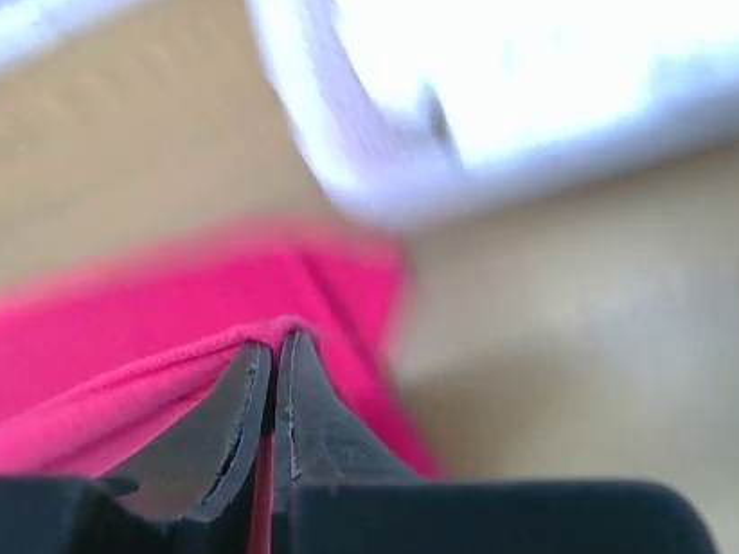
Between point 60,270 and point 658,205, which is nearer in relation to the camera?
point 658,205

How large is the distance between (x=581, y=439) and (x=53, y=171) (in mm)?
371

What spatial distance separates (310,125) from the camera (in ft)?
1.009

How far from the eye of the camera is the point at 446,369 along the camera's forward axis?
38.1cm

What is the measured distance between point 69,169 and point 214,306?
0.493 ft

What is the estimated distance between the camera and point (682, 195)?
36.5 centimetres

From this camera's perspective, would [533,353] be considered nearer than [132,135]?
Yes

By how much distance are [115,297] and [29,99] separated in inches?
6.64

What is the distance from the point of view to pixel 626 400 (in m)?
0.357

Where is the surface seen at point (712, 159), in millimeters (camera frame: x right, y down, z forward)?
(169, -58, 363)

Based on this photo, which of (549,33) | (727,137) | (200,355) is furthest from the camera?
(200,355)

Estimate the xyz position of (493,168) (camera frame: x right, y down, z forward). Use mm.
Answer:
(49, -44, 290)

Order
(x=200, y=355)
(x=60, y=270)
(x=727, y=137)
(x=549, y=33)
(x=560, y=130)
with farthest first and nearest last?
(x=60, y=270) > (x=200, y=355) > (x=727, y=137) > (x=549, y=33) > (x=560, y=130)

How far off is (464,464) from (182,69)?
0.300m

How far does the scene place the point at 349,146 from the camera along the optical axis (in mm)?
320

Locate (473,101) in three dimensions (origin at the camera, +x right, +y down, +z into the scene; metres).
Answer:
(0.048, -0.082, 0.336)

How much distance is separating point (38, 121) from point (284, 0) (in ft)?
0.806

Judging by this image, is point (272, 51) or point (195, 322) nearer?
point (272, 51)

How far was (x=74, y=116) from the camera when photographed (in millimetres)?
471

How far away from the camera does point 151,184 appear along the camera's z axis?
44.6 centimetres

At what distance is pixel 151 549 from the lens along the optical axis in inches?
1.73

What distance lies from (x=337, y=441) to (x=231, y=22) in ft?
1.359

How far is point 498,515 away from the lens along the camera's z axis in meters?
0.034
